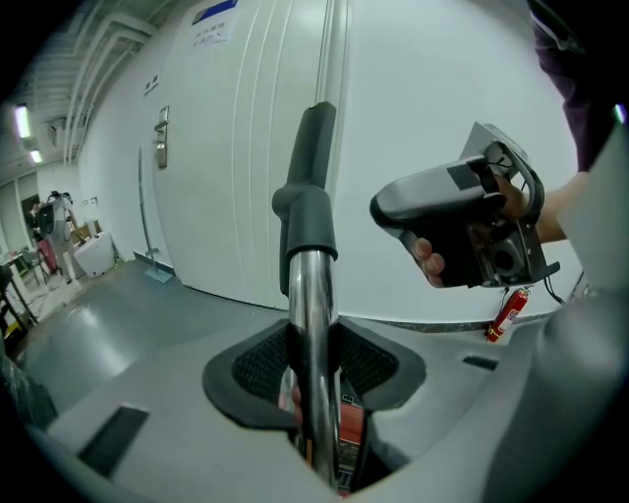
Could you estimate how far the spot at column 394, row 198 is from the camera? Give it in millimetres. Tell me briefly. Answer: The spot at column 394, row 198 sits about 86 millimetres away.
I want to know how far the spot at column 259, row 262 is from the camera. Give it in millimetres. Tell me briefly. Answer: Somewhere near 664 millimetres.
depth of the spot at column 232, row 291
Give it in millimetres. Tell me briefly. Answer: 770 millimetres, roughly.
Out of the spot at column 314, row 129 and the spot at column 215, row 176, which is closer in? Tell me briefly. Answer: I'd say the spot at column 314, row 129.
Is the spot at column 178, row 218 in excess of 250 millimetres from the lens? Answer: yes
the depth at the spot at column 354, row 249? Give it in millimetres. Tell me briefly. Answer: Estimated at 578 millimetres.
